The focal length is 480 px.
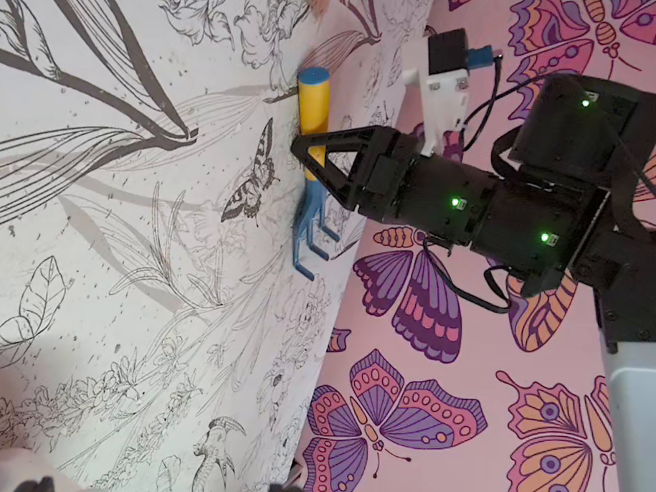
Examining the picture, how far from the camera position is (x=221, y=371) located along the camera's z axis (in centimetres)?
44.1

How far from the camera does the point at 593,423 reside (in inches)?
28.03

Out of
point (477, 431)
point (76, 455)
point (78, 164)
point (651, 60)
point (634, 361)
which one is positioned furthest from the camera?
point (477, 431)

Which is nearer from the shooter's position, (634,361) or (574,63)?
(634,361)

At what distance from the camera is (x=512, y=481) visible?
0.73m

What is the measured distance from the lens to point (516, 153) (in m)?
0.39

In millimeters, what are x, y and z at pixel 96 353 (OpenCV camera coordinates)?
(-141, 63, 271)

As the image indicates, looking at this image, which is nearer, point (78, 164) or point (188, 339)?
point (78, 164)

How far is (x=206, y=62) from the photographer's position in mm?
292

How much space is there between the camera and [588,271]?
371 mm

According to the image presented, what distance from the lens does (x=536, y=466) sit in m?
0.73

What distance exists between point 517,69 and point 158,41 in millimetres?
582

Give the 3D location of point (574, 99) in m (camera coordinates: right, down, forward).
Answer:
(0.142, -0.086, 0.368)

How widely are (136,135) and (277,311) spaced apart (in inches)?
11.81

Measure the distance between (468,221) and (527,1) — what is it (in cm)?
45.1

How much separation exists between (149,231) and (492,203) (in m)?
0.24

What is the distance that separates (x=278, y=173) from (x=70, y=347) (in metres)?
0.24

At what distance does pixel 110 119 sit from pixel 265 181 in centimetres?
19.1

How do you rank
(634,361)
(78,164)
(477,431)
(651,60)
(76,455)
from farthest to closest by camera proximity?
(477,431)
(651,60)
(634,361)
(76,455)
(78,164)

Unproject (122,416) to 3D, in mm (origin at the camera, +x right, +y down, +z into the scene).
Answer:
(-143, 114, 316)

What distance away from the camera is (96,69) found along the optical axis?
0.21 meters

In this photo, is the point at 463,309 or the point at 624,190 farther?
the point at 463,309

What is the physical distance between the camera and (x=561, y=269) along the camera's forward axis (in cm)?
38.0
